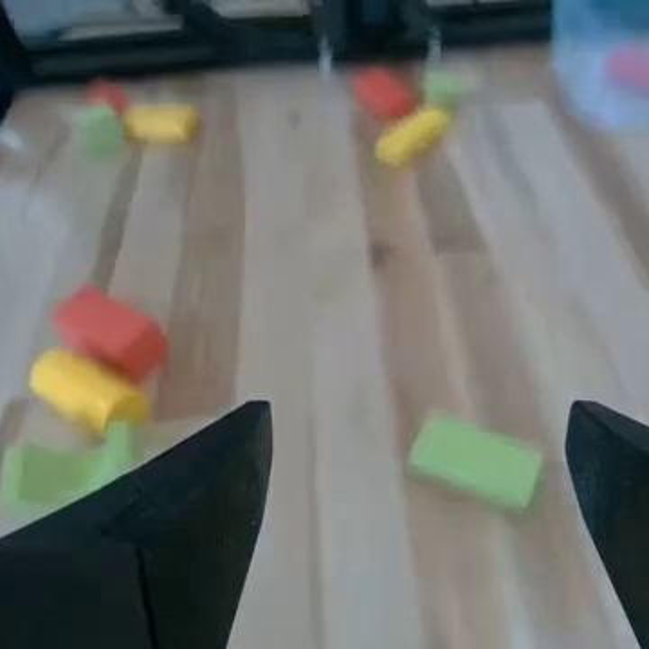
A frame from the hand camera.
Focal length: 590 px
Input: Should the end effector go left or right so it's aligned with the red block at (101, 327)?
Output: From what I can see, left.
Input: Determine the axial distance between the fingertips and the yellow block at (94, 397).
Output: Close to 17.9cm.
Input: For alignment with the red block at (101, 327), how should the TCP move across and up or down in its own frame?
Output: The sideways and vertical offset from the gripper's axis to the red block at (101, 327) is 16.6cm left and 6.1cm down.
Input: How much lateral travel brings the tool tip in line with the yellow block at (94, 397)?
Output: It comes to 15.7cm left.
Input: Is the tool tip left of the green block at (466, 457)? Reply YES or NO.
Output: YES
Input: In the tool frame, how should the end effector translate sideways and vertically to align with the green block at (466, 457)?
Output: It's 3.6cm right and 10.5cm down in the gripper's frame.
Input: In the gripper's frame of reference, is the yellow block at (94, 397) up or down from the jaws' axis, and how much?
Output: Move 8.6cm down.
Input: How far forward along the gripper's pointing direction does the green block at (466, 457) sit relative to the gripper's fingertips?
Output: Roughly 15.3cm.
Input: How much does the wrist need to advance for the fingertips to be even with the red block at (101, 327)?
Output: 21.8cm in the pointing direction.
